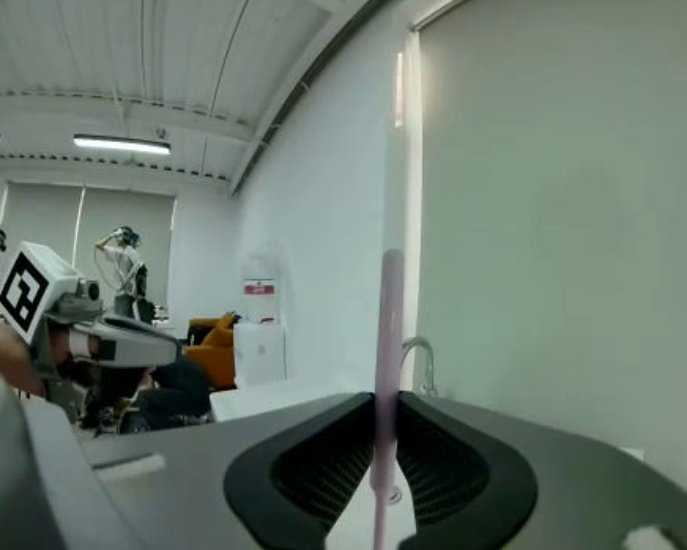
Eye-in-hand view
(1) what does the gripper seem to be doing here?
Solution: holding a thin pinkish object upright
(2) What is the depth value of the thin pink stick near (386, 342)?
Solution: 0.11m
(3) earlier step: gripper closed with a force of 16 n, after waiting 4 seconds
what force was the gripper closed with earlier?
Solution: it was closed with a force of 16 n.
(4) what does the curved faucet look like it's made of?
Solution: it looks like shiny metal.
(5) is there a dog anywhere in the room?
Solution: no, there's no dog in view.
(6) What's the depth to the spot at (186, 254)?
Solution: 4.02m
(7) Quick one: depth of the spot at (304, 68)?
Solution: 1.49m
